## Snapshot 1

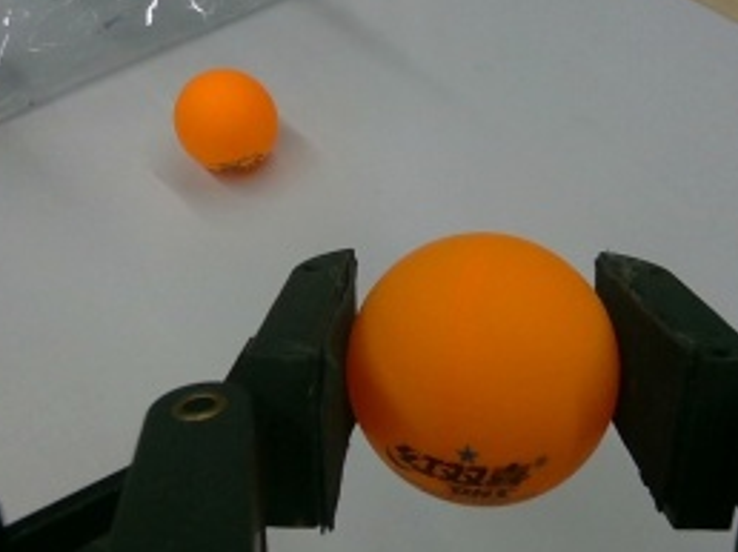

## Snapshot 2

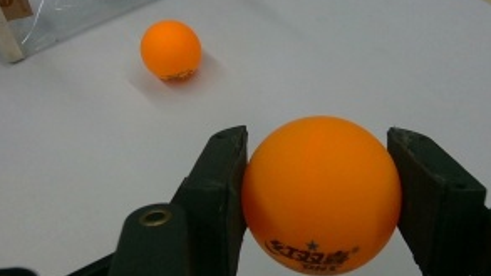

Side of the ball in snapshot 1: left.
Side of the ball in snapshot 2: left.
